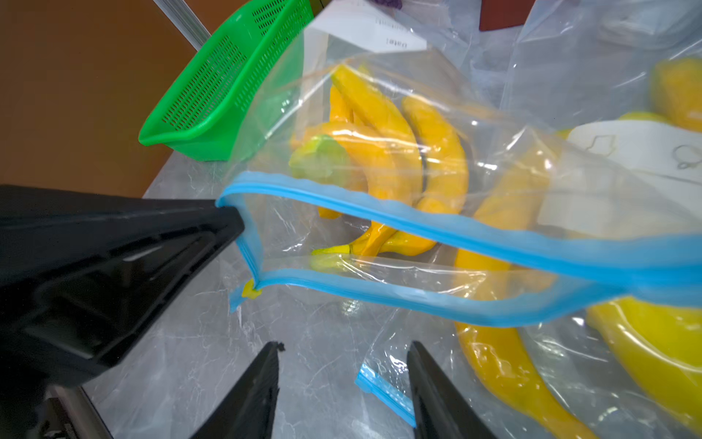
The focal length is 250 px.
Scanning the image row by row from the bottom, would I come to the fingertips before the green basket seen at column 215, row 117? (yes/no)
yes
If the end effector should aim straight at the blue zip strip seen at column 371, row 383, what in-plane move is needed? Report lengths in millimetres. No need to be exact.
right by 20; down by 98
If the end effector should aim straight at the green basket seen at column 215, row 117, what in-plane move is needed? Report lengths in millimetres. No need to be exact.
left by 172; up by 49
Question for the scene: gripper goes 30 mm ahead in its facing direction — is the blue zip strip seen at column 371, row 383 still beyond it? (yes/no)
yes
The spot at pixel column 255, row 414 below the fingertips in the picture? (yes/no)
yes
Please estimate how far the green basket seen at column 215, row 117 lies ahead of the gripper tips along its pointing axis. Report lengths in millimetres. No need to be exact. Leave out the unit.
281
